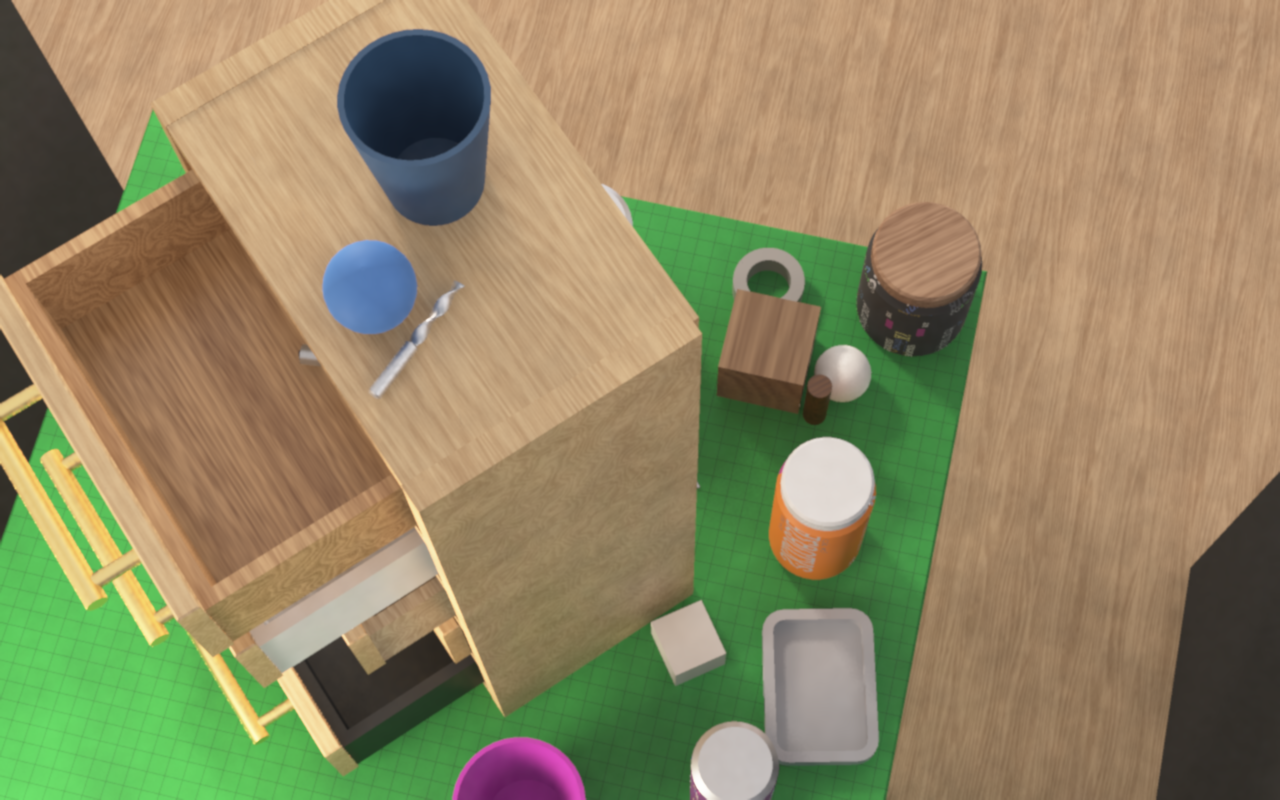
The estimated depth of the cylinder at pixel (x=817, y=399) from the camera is 1.38m.
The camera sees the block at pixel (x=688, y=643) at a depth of 1.35m.
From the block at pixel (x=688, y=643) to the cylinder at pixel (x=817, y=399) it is 0.19m.
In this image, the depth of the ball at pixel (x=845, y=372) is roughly 1.41m.
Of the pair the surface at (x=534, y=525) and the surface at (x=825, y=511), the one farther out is the surface at (x=825, y=511).
